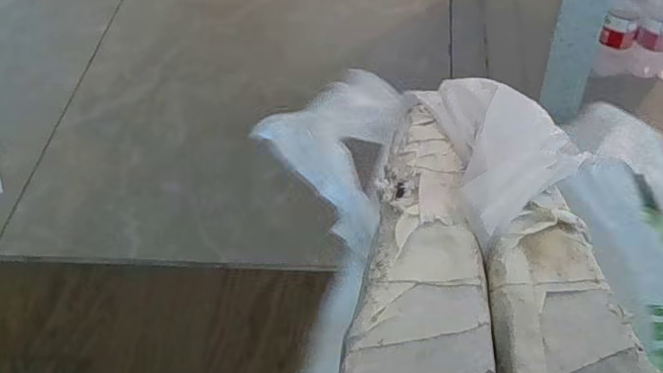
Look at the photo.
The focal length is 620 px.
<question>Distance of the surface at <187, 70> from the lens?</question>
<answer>Looking through the camera, the surface at <187, 70> is about 1.077 m away.</answer>
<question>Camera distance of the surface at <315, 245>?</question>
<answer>From where the picture was taken, the surface at <315, 245> is about 0.849 m away.</answer>
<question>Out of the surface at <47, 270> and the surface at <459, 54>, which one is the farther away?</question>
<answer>Of the surface at <47, 270> and the surface at <459, 54>, the camera is farther from the surface at <459, 54>.</answer>
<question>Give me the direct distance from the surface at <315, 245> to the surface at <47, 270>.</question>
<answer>A straight line from the surface at <315, 245> to the surface at <47, 270> would be 0.352 m long.</answer>
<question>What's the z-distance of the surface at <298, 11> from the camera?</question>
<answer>Measured from the camera, the surface at <298, 11> is 1.145 m away.</answer>
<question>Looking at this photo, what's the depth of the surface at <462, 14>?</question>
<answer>From the viewpoint of this photo, the surface at <462, 14> is 1.101 m away.</answer>
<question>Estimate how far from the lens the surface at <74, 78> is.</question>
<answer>The surface at <74, 78> appears at a camera distance of 1.087 m.</answer>
